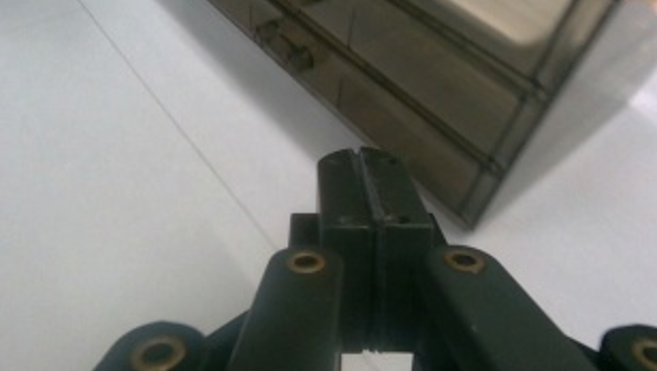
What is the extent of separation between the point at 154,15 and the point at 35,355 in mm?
181

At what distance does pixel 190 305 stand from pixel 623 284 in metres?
0.16

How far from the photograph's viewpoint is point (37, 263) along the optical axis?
16.2 centimetres

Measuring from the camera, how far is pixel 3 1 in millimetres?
246

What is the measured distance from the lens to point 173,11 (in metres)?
0.25

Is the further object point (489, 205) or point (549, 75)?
point (489, 205)

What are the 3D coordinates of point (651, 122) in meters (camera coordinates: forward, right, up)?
(0.230, 0.159, 0.031)

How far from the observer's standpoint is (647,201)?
0.658 ft

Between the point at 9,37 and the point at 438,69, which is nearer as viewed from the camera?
the point at 438,69

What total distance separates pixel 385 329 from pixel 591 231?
145mm

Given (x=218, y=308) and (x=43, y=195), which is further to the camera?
(x=43, y=195)

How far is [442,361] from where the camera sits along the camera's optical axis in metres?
0.07

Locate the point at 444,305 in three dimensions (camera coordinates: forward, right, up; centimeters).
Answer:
(6.5, 1.6, -1.6)

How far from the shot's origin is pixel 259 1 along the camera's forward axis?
0.718 feet

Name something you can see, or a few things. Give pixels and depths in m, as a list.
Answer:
- box (419, 35): 0.154 m

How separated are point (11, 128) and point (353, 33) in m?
0.15

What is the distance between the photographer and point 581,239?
0.611 ft

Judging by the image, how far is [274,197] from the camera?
0.609ft
